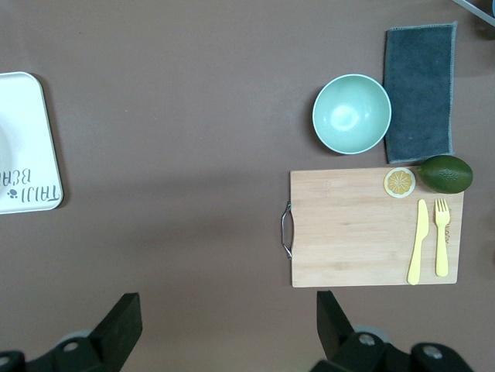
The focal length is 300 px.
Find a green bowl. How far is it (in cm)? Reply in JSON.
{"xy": [351, 108], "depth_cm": 54.4}
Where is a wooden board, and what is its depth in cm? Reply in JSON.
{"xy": [354, 232], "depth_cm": 58.4}
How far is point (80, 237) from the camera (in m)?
0.61
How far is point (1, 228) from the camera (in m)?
0.61
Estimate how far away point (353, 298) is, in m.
0.61
